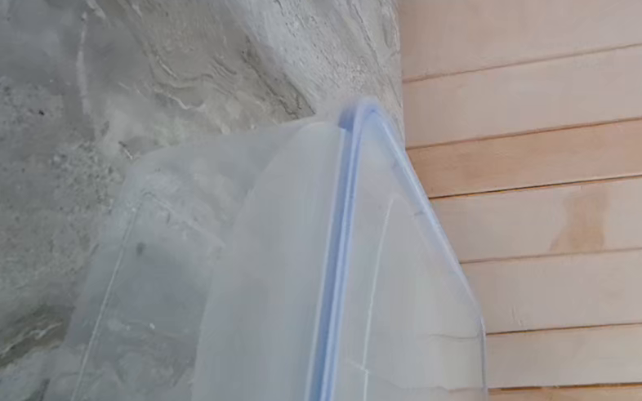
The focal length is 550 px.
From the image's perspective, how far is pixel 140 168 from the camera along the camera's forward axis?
0.21 meters

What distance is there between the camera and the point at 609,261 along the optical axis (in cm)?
50.3

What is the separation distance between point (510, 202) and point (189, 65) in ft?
1.32

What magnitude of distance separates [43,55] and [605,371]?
0.52 meters

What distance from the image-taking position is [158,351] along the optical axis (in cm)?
20.9

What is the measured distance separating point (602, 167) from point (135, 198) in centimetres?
46.1

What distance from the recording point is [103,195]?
0.630ft

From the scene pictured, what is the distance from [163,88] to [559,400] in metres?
0.47

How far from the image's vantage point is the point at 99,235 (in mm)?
190

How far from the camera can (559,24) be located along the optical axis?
0.53 m

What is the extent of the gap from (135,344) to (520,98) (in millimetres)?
462

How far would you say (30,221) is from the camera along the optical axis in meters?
0.17

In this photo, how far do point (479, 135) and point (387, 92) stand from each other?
0.453ft

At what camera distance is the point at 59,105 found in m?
0.18

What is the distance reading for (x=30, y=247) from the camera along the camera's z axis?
0.555 feet

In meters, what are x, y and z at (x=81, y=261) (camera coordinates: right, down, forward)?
(-0.068, 0.016, 0.183)

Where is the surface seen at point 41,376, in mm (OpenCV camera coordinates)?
(-72, 43, 170)

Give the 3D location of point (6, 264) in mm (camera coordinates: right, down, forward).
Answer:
(-78, 14, 163)
